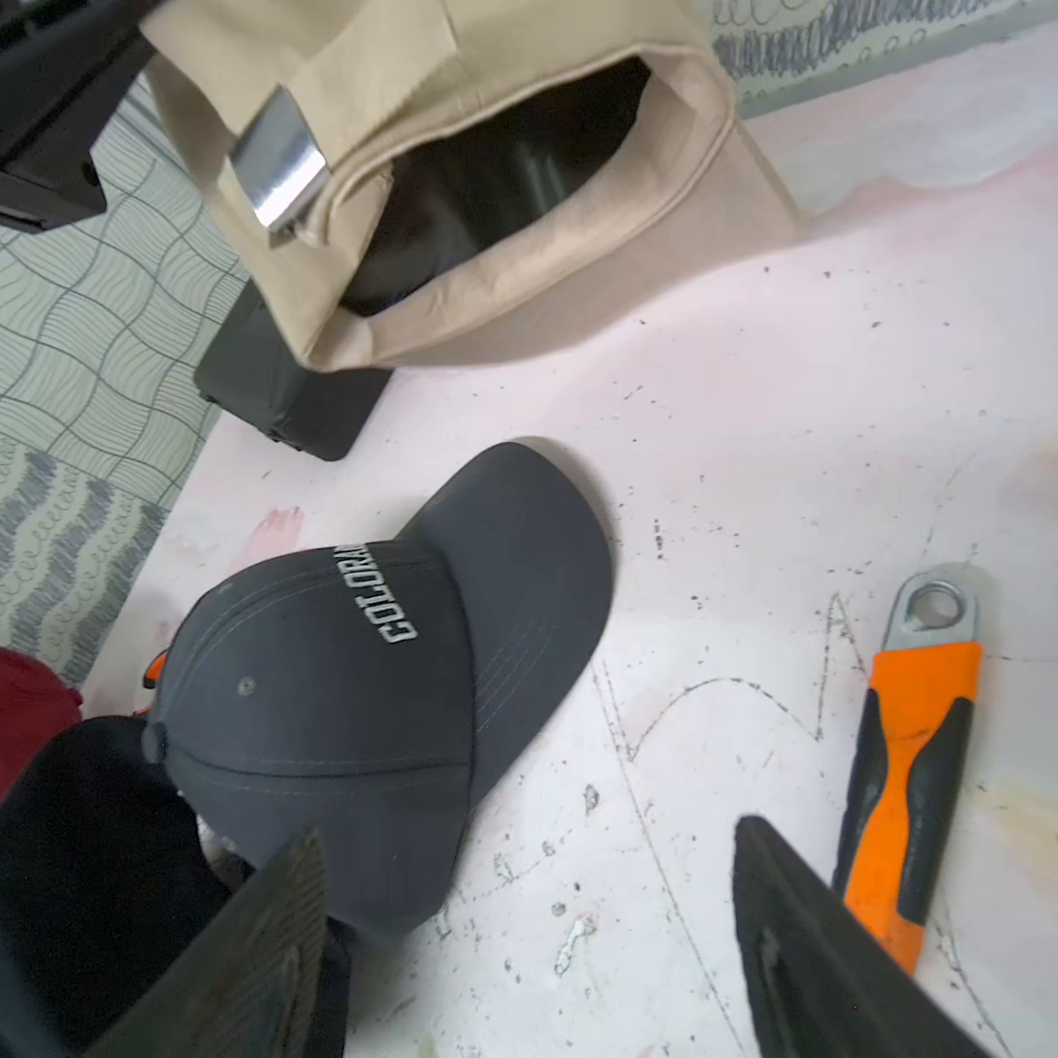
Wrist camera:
Give me the width of the dark grey fabric baseball cap, please. Report lengths in m. No need to be exact. Answer in a sentence.
Answer: The real-world width of the dark grey fabric baseball cap is close to 0.15 m.
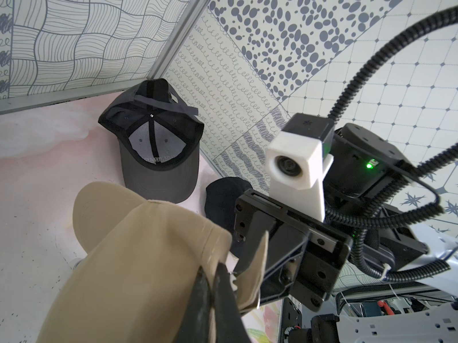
Give me the width of the dark grey baseball cap, please. Report lengths in m. No need to be exact. Answer in a sentence.
Answer: The real-world width of the dark grey baseball cap is close to 0.20 m.
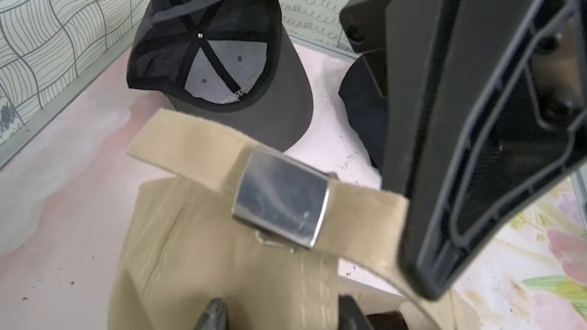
Give me the width of the metal buckle, please. Report lengths in m. No need to be exact. Answer in a sentence.
Answer: The real-world width of the metal buckle is close to 0.02 m.
